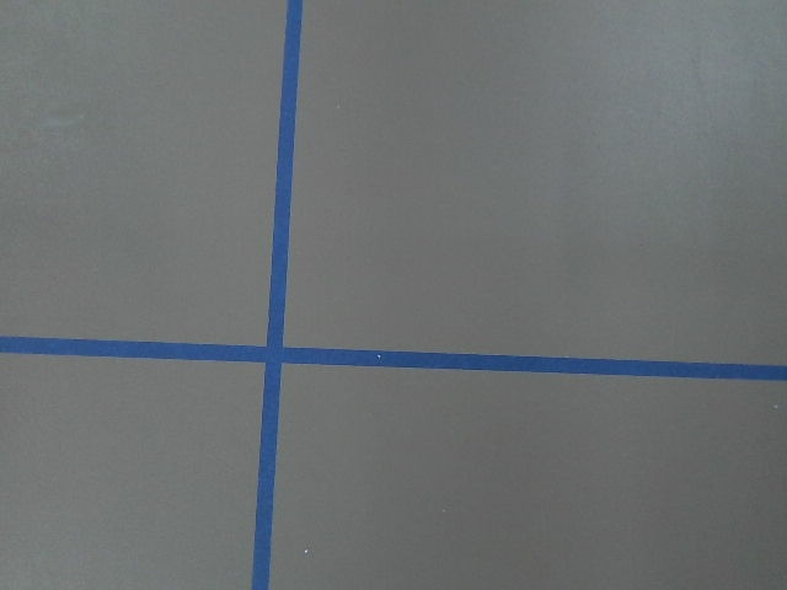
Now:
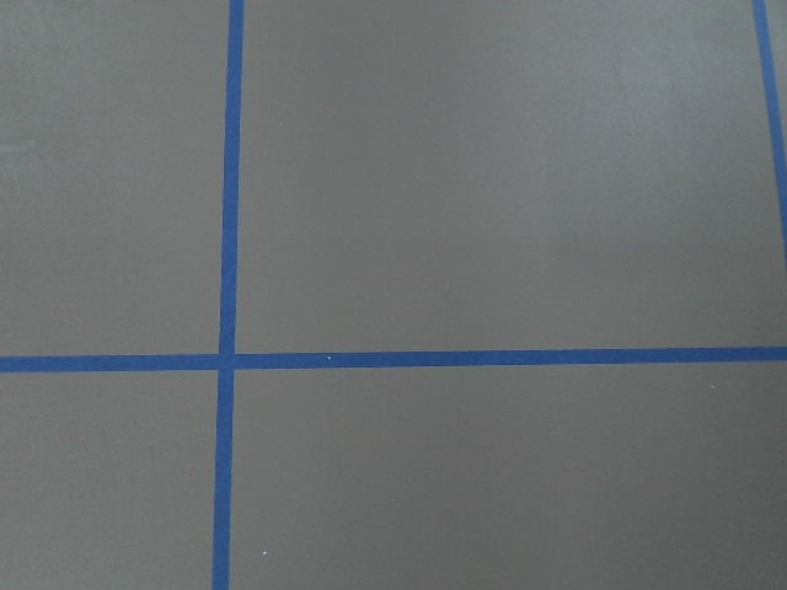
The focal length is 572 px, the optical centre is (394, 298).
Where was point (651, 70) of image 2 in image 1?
[732, 65]
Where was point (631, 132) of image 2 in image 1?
[707, 131]
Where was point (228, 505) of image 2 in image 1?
[270, 501]
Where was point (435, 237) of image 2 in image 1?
[495, 235]
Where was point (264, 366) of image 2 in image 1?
[313, 362]
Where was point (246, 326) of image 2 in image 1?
[295, 319]
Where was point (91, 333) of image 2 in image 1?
[138, 319]
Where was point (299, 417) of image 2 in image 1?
[346, 415]
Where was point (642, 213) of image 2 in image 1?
[714, 219]
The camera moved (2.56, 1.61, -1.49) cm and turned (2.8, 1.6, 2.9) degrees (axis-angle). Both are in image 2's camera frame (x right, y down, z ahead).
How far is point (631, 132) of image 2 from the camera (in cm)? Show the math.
Same point in image 1: (707, 131)
Lens distortion: small
Without the rotation = (707, 131) rotated by (-2.8, -1.6, -2.9) degrees = (675, 148)
Shift in x = 675 - 631 = 44 px
Pixels from centre = 675 - 394 = 281 px
Depth = (focal length * move right - pixels from centre * move ahead) / shift = (572 * 2.56 - 281 * (-1.49)) / 44 = (1464.32 - (-418.69)) / 44 = 1883.01 / 44 = 42.8 cm
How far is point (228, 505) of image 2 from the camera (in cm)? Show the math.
Same point in image 1: (270, 501)
Lens distortion: small
Without the rotation = (270, 501) rotated by (-2.8, -1.6, -2.9) degrees = (262, 541)
Shift in y = 541 - 505 = 36 px
Pixels from centre = 541 - 298 = 243 px
Depth = (focal length * move down - pixels from centre * move ahead) / shift = (572 * 1.61 - 243 * (-1.49)) / 36 = (920.92 - (-362.07)) / 36 = 1282.99 / 36 = 35.6 cm
